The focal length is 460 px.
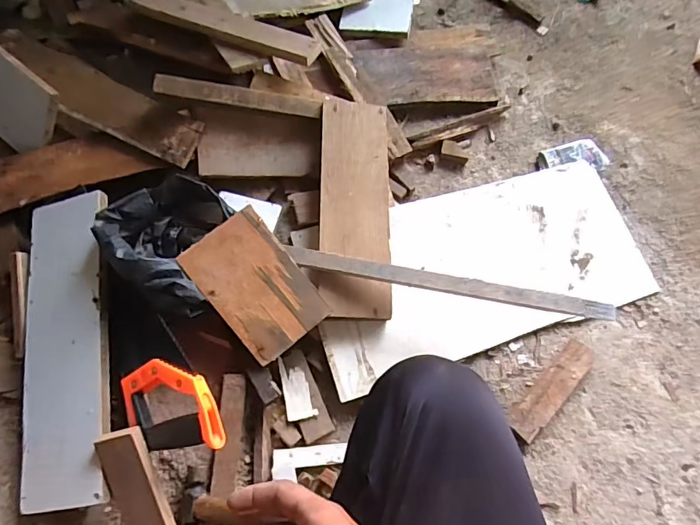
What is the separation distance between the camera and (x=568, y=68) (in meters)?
0.926

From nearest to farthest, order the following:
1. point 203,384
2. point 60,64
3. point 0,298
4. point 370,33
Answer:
point 203,384 → point 0,298 → point 60,64 → point 370,33

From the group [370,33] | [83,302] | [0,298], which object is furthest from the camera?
[370,33]

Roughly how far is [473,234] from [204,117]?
47.0cm

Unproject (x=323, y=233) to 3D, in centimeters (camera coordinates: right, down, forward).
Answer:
(-4.0, -4.3, 68.3)

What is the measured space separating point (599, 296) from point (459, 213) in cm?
25.8

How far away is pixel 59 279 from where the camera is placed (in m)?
0.627

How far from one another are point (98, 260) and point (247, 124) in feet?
0.977

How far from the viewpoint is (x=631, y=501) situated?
2.090ft

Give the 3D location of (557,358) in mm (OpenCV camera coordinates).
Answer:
(317, 147, 702)

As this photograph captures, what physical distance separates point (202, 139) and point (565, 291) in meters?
0.629

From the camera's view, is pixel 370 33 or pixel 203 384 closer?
pixel 203 384

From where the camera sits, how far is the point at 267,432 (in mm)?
638

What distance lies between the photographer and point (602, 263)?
0.766 metres

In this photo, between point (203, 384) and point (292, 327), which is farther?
point (292, 327)

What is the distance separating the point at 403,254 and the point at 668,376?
0.448 m

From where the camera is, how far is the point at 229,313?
2.009ft

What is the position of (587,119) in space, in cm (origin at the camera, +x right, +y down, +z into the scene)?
(45.7, -27.6, 88.3)

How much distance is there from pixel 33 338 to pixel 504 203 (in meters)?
0.747

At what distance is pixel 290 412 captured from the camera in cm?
64.8

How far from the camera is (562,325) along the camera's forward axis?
0.744 m

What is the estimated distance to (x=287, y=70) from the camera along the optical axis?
810 millimetres

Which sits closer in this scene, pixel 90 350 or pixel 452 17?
pixel 90 350
